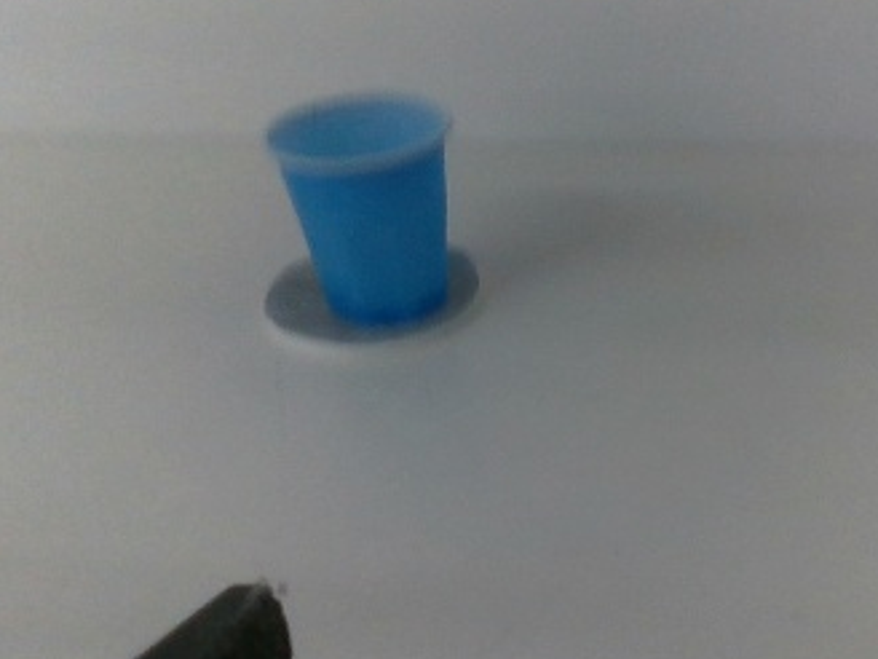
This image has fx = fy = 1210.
- 1.6 inches of clearance, enough for the cup?
= no
- Roughly how long would you say the cup is in inches? No need to be exact.
= 4
- Need depth of the cup from the camera. Measure in inches. No need to be exact.
= 18
